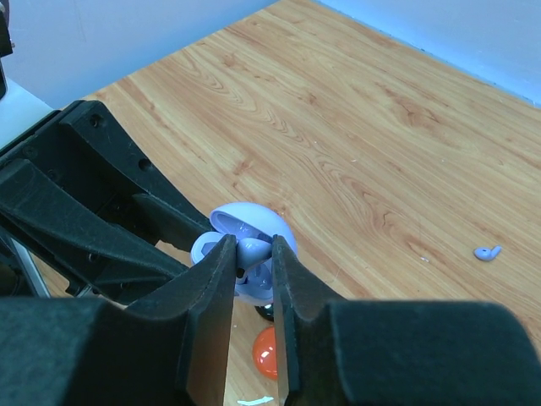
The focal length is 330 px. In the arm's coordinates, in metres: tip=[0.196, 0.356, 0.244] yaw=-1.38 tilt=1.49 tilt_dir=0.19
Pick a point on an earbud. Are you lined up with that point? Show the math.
Earbud: pixel (485, 254)
Where the gripper would land if it went straight down: (253, 244)
Offset right in the picture: about 0.249 m
Offset up in the picture: about 0.098 m, ignoring height (the point only appears below the landing spot because of the viewpoint)
Picture right, in the arm's axes = (cos(yaw), sin(yaw)) = (cos(-1.38), sin(-1.38)) = (0.190, -0.982)
Picture up, in the arm's axes = (-sin(yaw), cos(yaw)) = (0.982, 0.190)
Move = offset right * picture right + offset up * picture up = 0.249 * (0.190, -0.982) + 0.098 * (0.982, 0.190) = (0.144, -0.226) m
Target = tip + move = (0.196, 0.356) + (0.144, -0.226) = (0.340, 0.130) m
Length of the move = sqrt(0.144^2 + (-0.226)^2) = 0.268 m
Lined up (within 0.02 m)? 0.268 >= 0.02, so no
